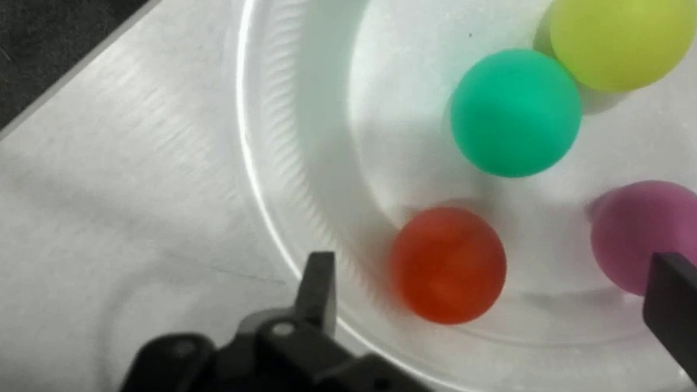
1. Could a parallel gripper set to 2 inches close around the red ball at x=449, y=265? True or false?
true
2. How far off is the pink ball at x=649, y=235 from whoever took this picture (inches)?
7.1
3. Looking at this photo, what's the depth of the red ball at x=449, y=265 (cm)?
18.8
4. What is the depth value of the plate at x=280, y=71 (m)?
0.178
